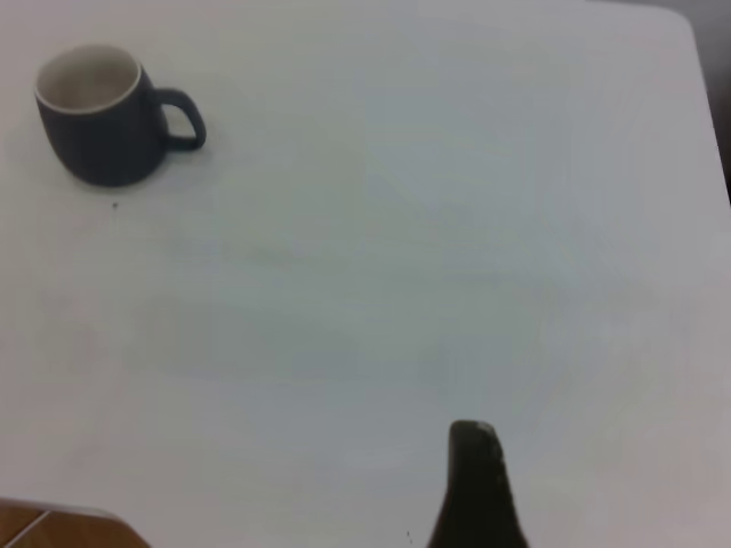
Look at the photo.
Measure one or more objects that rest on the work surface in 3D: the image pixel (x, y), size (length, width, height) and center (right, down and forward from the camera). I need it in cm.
dark gray mug: [99, 109], [11.3, 6.8, 9.4], [-19.2, -12.4, 56.4] cm

